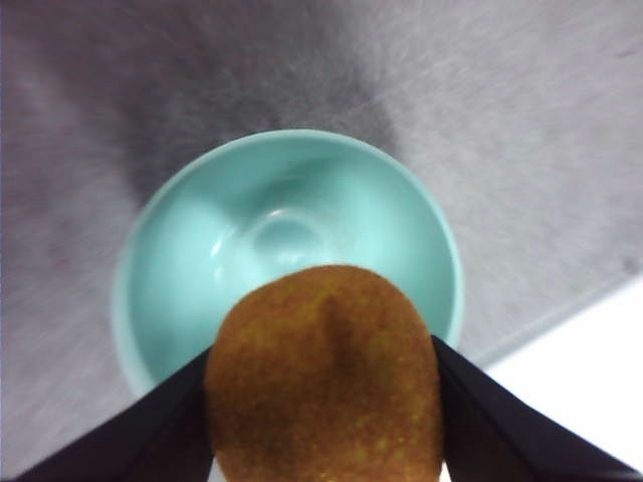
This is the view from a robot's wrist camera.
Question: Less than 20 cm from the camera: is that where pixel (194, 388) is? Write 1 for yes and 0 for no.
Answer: 1

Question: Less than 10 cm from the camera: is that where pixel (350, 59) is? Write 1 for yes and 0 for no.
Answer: 0

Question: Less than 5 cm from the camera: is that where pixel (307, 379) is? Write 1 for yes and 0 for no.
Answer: 0

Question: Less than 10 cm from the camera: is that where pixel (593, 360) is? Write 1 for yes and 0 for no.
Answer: 0

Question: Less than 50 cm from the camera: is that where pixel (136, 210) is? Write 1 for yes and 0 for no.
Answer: 1

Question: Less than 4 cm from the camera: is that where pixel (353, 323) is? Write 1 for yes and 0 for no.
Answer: 0

